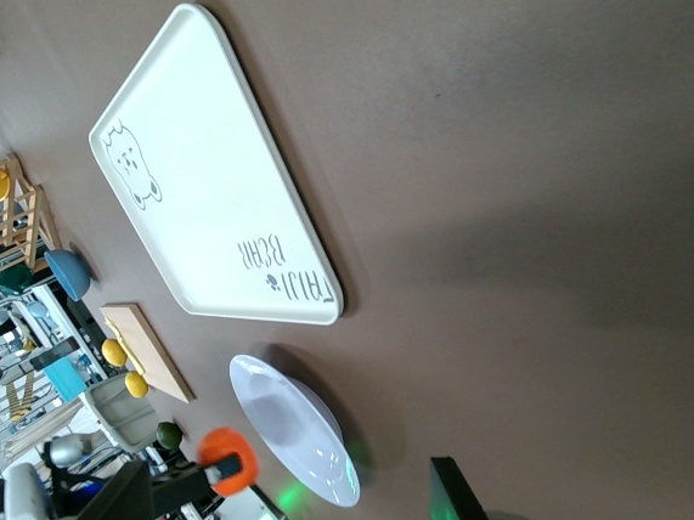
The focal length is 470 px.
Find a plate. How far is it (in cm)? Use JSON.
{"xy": [291, 418], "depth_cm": 60.0}
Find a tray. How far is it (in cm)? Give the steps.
Location: (186, 152)
Edges: (142, 57), (262, 319)
Size in pixels = √((262 − 142)² + (319 − 57)²) = 288 px
Real size ≈ 26.9 cm
Distance from the camera = focal length × real size ÷ size in pixels = 470 × 26.9 ÷ 288 = 43.9 cm
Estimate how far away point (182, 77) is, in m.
0.385
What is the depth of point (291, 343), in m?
0.513
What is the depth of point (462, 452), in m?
0.384
